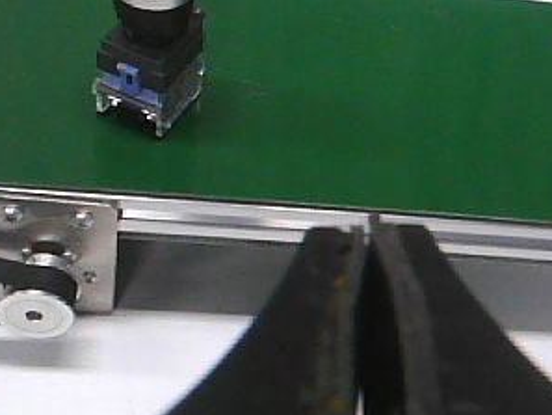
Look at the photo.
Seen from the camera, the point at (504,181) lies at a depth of 36.7 cm.
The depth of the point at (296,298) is 9.9 cm.
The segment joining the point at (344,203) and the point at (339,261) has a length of 24.3 cm.
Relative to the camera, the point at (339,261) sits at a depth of 10.9 cm.
